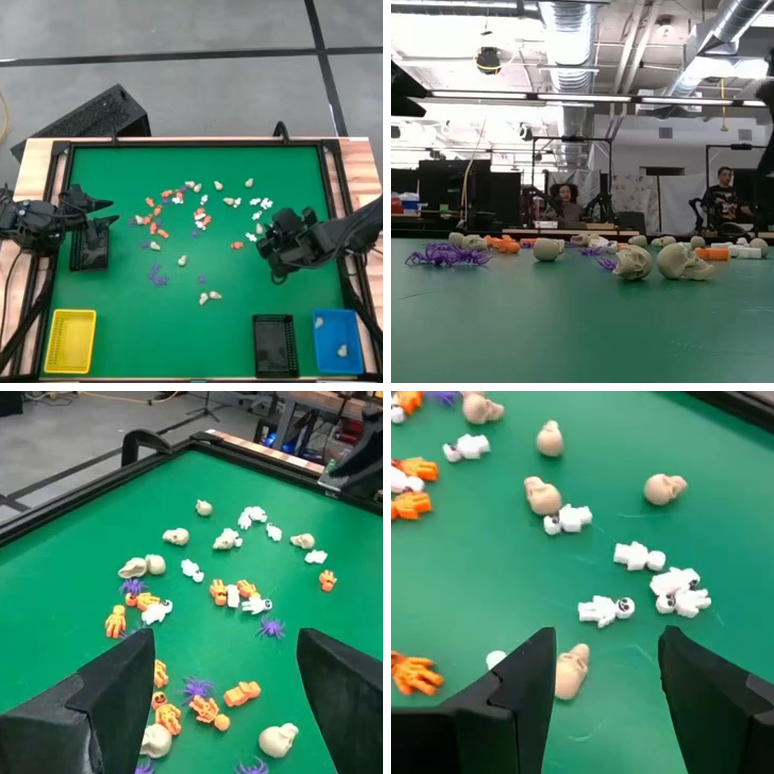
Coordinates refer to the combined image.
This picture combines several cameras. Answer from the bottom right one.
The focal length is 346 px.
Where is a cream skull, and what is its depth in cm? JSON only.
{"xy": [573, 670], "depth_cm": 19.5}
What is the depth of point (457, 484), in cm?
26.6
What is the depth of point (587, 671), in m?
0.211
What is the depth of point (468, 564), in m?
0.235
